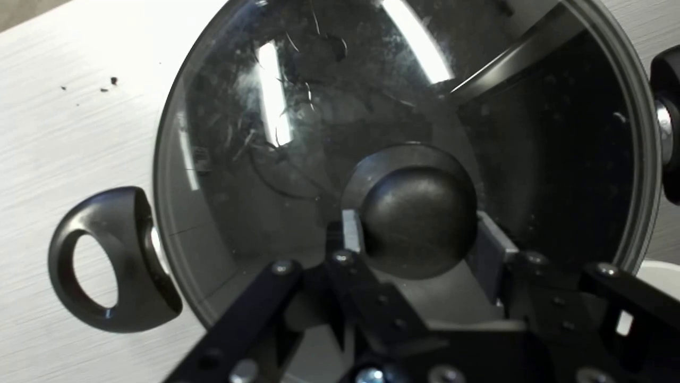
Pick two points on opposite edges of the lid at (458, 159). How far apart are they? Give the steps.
True span: about 25.4 cm
Endpoints: (155, 163), (658, 157)
Span in the image = sqrt((658 - 155)^2 + (163 - 157)^2) = 503 px
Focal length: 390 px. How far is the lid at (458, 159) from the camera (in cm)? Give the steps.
Distance = focal length * true span / span in the image = 390 * 25.4 / 503 = 19.7 cm
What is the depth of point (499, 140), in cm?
21.1
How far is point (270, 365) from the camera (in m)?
0.098
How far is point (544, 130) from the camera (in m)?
0.205
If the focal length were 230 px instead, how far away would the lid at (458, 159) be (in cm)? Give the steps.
Distance = focal length * true span / span in the image = 230 * 25.4 / 503 = 11.6 cm
